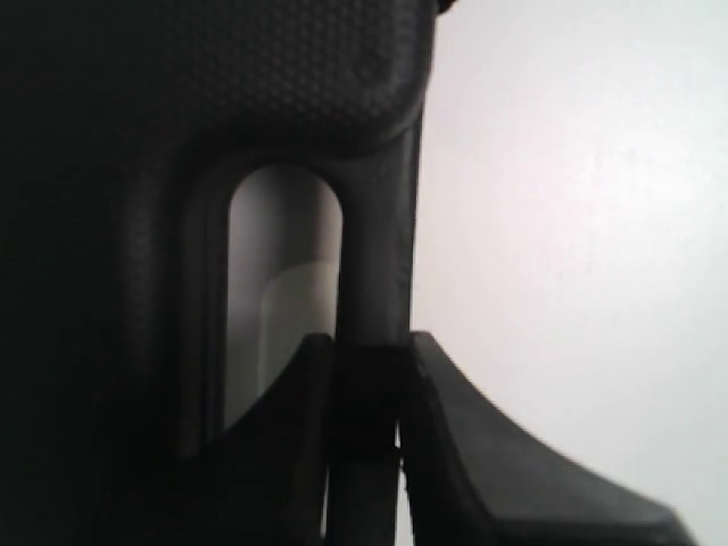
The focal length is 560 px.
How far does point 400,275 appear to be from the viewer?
10.4 centimetres

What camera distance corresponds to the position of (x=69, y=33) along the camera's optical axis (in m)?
0.080

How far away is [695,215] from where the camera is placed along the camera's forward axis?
0.154 meters

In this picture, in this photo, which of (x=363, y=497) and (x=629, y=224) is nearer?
(x=363, y=497)

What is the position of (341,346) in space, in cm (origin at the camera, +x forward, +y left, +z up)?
(10.4, 0.4, -1.8)

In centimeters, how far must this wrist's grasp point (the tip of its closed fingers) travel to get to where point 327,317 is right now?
3.3

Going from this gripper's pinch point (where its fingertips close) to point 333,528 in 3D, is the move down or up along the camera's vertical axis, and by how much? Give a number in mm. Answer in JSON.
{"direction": "down", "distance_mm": 22}

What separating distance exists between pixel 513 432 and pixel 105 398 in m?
0.063

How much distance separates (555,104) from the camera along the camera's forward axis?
14.6cm

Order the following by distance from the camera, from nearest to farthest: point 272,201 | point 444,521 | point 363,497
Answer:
point 444,521
point 363,497
point 272,201

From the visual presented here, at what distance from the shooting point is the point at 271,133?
87 millimetres

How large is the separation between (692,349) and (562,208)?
56 millimetres

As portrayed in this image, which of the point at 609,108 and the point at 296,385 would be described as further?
the point at 609,108

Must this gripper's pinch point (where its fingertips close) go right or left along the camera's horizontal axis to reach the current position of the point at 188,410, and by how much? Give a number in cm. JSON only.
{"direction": "left", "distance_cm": 3.2}

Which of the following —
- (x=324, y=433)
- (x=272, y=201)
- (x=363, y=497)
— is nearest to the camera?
(x=324, y=433)

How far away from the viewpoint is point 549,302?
0.155m

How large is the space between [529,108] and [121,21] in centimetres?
10.2

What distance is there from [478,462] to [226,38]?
67 mm

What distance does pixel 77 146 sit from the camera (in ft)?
0.271

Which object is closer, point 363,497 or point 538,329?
point 363,497

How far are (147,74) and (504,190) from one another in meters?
0.097

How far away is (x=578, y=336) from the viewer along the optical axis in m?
0.157

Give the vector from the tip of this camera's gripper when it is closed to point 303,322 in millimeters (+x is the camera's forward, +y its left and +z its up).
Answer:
(28, 17, 12)

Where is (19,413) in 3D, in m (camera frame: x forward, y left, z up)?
(0.089, 0.054, -0.026)

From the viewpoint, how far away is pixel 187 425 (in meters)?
0.098

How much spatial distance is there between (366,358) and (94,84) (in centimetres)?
6.3

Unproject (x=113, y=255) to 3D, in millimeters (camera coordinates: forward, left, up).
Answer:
(86, 38, -1)
